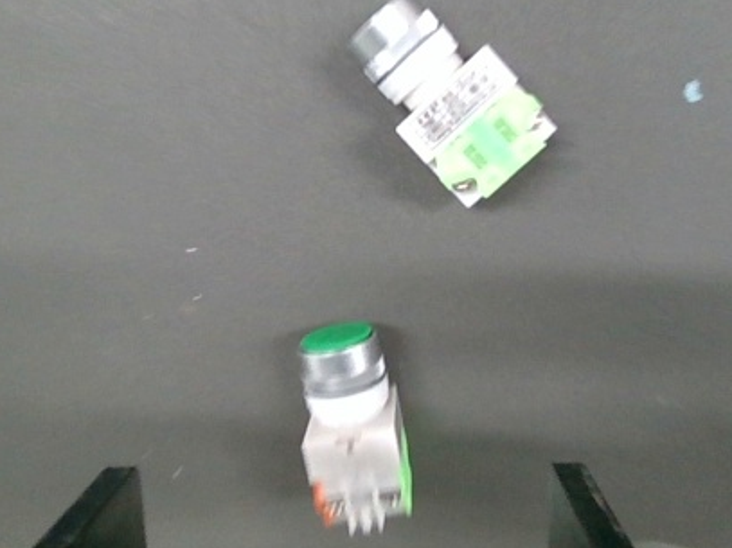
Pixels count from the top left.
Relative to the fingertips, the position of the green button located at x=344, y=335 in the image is higher.
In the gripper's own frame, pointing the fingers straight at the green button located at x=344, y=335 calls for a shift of 6 millimeters to the left and 27 millimeters up.
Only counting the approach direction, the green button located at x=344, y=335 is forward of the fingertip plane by 72 millimeters.
